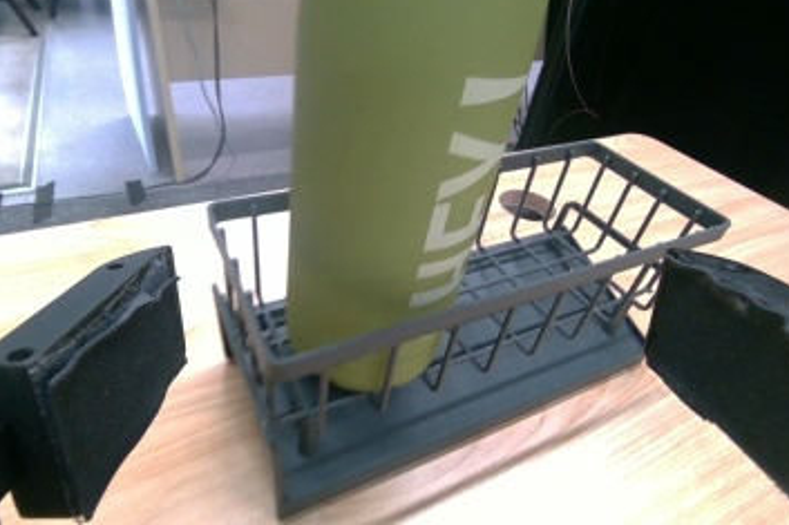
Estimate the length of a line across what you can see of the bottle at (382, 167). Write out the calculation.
Physical size: about 6.2 cm
Edge pixels: (294, 164), (495, 172)
Apparent size = sqrt((495 - 294)^2 + (172 - 164)^2) = 201 px
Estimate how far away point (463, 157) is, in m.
0.135
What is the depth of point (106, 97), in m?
2.069
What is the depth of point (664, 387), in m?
0.279
